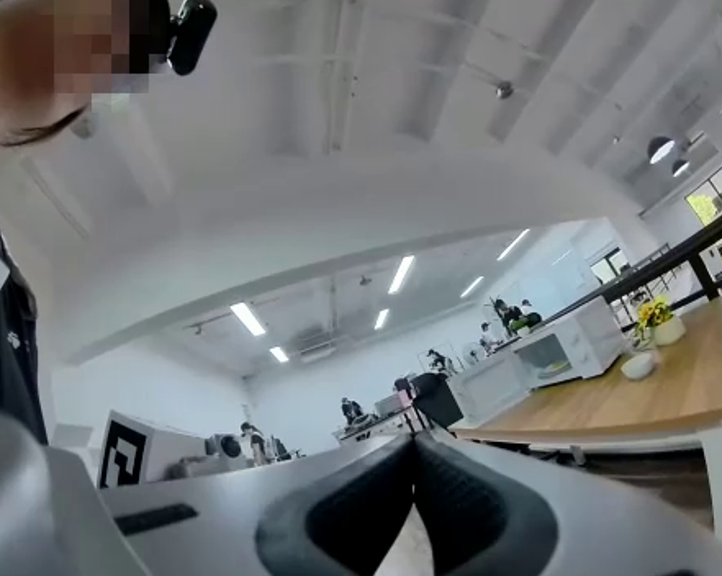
Along the viewing direction, how far away is point [413, 97]? Tell me briefly.
It's 2.38 m away.
The microwave at pixel [567, 352] is how far from the camera? Tell me briefly.
Depth: 0.70 m.
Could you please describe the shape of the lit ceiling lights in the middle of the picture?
They are long, narrow rectangles.
Find the depth of point [316, 252]. Tell me briefly.
Roughly 1.93 m.
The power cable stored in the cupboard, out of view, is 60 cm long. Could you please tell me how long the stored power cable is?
60 cm
Hey, which is nearer the camera, point [306, 133] or point [532, 153]? Tell me briefly.
Point [306, 133] is the nearer one.
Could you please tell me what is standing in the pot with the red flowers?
The flowers in the pot are actually yellow, not red, and I can only see the plant itself there.
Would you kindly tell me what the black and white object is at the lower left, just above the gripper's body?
It is a panel with a black and white square marker pattern, like a fiducial tag.
